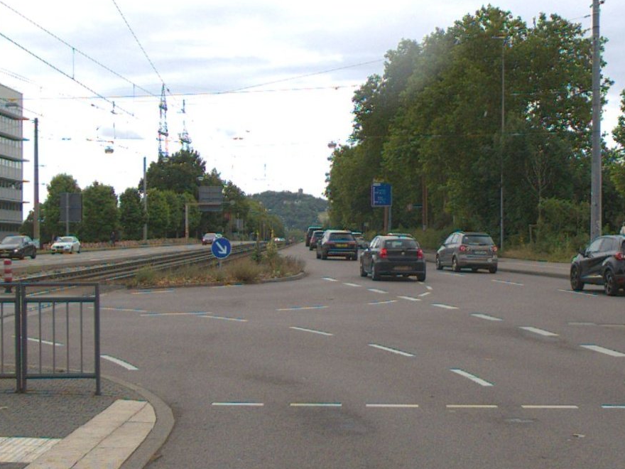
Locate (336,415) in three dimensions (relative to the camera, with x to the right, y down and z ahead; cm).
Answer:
(21, 152, 1009)

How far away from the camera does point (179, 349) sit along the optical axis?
15.8m

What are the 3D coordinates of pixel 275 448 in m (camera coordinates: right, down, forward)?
(-0.27, 1.52, 8.56)

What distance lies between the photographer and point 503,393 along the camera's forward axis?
37.5 ft

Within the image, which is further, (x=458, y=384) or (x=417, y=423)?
(x=458, y=384)

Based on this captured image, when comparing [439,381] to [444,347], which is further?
[444,347]

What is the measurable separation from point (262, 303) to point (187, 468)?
1782 cm

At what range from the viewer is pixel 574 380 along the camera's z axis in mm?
12453

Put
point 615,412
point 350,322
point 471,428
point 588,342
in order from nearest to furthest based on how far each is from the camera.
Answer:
point 471,428 → point 615,412 → point 588,342 → point 350,322

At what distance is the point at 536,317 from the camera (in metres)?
21.9

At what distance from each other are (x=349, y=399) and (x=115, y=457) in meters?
3.52

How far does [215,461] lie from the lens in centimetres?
809

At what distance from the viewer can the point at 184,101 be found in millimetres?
52202

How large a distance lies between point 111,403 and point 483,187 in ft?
197

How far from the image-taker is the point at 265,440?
8.92 metres

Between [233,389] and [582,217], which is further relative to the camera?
[582,217]

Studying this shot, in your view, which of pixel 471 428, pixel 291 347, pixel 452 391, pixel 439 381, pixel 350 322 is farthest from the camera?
pixel 350 322

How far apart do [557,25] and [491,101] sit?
5.69 metres

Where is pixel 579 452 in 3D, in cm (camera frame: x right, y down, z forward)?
(196, 153, 837)

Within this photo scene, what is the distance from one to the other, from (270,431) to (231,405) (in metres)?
1.45

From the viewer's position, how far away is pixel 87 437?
878 cm

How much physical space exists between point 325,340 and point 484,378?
465 centimetres

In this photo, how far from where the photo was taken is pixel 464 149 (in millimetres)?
69418
